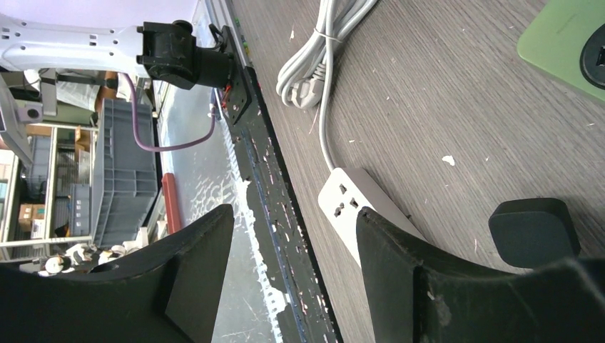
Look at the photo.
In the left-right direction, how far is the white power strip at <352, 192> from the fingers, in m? Right by 0.050 m
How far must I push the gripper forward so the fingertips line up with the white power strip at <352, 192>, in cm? Roughly 8.2 cm
